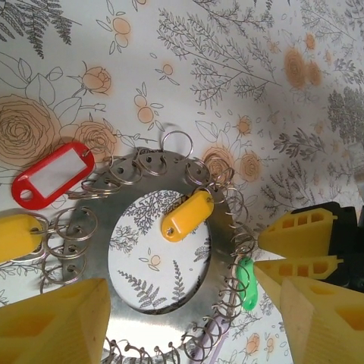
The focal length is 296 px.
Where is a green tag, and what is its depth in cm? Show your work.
Location: (248, 284)
Opposite edges: (244, 257), (249, 310)
Size in the image = √((249 - 244)² + (310 - 257)²) = 53 px
True size ≈ 4.9 cm
Depth = focal length · true size / size in the image = 296 · 4.9 / 53 = 27.4 cm
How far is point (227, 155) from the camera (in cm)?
25.8
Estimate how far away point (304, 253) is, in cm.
24.5
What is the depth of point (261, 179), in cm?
28.6
